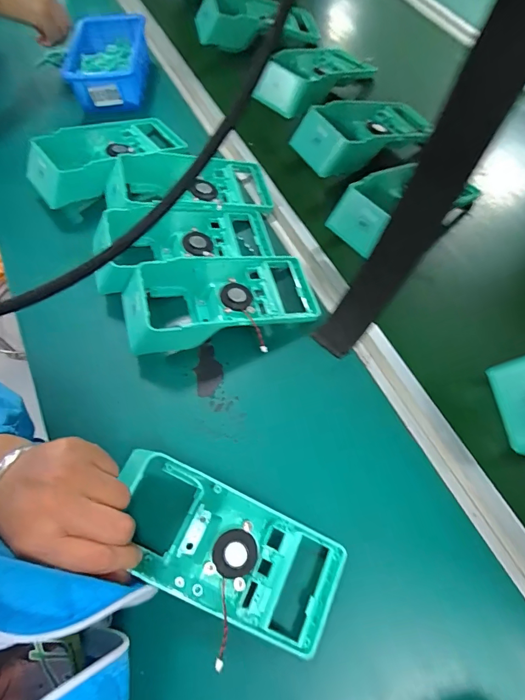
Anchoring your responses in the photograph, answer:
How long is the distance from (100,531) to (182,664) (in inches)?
5.04

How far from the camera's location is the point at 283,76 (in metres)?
0.529

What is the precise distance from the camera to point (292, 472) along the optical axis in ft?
1.114

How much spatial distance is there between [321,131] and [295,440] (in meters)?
0.358

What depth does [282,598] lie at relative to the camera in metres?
0.288

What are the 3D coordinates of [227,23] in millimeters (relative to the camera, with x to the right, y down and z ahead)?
(-53, -476, 591)

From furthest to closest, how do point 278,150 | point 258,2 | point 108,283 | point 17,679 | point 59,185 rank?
1. point 258,2
2. point 278,150
3. point 59,185
4. point 108,283
5. point 17,679

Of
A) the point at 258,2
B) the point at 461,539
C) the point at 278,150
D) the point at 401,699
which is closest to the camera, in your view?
the point at 401,699

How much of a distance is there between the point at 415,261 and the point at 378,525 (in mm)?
229

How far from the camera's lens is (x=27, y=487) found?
0.233 metres

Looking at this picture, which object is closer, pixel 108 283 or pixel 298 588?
pixel 298 588

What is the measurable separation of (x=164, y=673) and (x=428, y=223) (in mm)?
338

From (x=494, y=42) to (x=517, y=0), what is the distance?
0.034 feet

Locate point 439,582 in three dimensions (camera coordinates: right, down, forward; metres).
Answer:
(0.137, 0.181, 0.296)

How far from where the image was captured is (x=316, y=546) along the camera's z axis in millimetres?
300

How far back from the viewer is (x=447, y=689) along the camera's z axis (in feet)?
0.868

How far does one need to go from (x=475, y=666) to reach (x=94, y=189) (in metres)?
0.576

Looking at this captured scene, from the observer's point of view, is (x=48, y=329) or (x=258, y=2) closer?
(x=48, y=329)

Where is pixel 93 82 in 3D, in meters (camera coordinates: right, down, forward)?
(-0.226, -0.356, 0.529)

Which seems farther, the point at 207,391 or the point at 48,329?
the point at 48,329

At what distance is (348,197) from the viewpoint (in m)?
0.430

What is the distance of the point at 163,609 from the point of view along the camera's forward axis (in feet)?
0.893

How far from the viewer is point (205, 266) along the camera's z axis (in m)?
0.397
